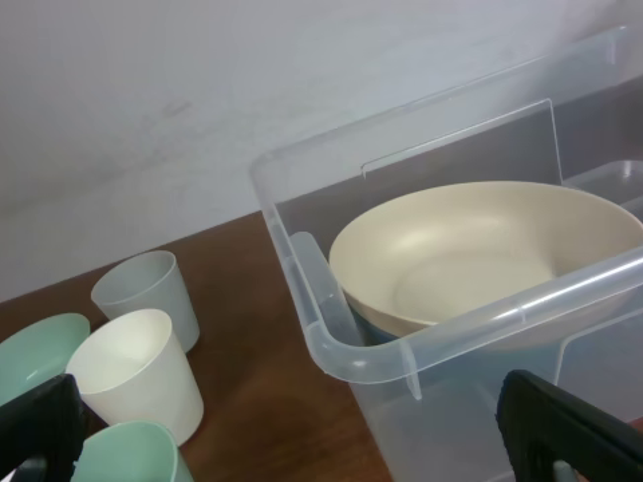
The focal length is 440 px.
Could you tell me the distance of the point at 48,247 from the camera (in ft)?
1.89

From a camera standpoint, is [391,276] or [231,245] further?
[231,245]

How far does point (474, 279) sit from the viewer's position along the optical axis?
0.34m

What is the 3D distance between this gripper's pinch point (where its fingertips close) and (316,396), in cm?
23.8

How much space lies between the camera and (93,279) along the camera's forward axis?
1.909 ft

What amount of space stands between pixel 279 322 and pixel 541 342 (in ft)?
0.86

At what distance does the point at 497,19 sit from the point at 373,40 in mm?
173

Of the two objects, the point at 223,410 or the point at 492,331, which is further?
the point at 223,410

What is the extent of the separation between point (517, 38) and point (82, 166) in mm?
605

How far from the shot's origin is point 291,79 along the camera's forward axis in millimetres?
556

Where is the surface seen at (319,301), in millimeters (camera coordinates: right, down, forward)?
(-1, 26, 188)

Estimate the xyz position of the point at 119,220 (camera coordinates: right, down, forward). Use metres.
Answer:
(-0.277, -0.028, 0.581)

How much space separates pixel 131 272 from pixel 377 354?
0.31 metres

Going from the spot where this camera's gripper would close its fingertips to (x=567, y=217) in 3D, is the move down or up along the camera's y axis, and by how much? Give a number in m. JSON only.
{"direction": "up", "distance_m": 0.052}

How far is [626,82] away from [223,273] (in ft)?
1.48

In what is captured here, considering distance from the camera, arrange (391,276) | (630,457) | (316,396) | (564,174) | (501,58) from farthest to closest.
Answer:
(501,58) > (564,174) > (391,276) > (316,396) > (630,457)

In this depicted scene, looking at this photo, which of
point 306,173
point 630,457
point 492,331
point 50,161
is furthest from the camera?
point 50,161

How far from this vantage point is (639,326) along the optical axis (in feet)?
0.64

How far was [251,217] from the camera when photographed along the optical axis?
0.61 m

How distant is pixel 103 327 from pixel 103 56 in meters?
0.35

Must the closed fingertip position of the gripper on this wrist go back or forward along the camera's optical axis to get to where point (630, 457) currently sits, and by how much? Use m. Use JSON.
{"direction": "back", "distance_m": 0.032}

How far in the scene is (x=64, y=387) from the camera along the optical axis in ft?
0.28

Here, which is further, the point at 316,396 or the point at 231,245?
the point at 231,245

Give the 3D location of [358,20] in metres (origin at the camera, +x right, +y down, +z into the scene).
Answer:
(0.045, -0.275, 0.545)

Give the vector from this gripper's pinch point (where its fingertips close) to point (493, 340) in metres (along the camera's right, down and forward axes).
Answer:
(0.065, 0.000, 0.056)

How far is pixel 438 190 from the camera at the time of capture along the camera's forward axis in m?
0.40

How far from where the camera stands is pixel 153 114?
1.753 feet
